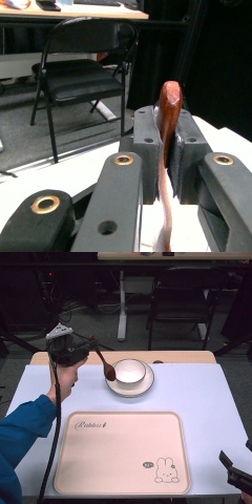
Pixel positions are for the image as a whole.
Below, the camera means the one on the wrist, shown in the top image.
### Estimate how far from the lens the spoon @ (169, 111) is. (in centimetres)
8.6 centimetres.

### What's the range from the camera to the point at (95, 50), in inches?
41.4 inches.

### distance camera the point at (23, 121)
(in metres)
1.539 metres.

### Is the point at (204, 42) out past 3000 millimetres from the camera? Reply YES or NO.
NO.

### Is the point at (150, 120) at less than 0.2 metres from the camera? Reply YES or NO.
YES.

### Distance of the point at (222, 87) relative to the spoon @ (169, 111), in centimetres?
127.8 centimetres.

